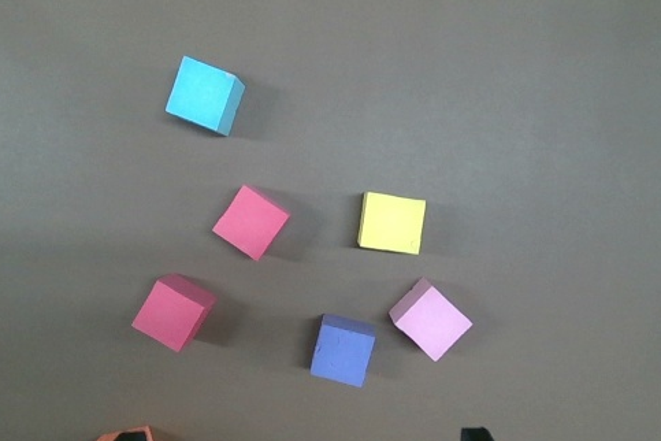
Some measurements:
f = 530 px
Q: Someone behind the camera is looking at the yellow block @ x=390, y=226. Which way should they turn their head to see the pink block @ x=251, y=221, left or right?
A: Left.
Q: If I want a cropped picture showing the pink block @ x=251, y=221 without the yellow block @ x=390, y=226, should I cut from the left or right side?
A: Right.
